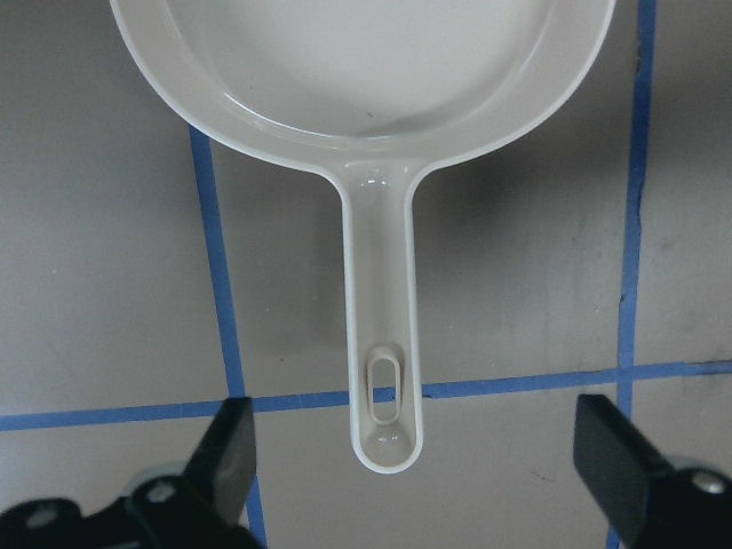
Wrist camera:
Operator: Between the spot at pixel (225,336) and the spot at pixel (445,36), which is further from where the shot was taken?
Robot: The spot at pixel (225,336) is more distant.
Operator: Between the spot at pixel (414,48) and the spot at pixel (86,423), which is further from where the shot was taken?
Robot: The spot at pixel (86,423) is more distant.
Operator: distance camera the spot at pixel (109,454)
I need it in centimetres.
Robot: Its depth is about 32.9 centimeters.
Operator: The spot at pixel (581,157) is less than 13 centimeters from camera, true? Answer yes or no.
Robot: No.
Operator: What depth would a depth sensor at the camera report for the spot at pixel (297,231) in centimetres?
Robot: The camera is 29.9 centimeters from the spot at pixel (297,231).
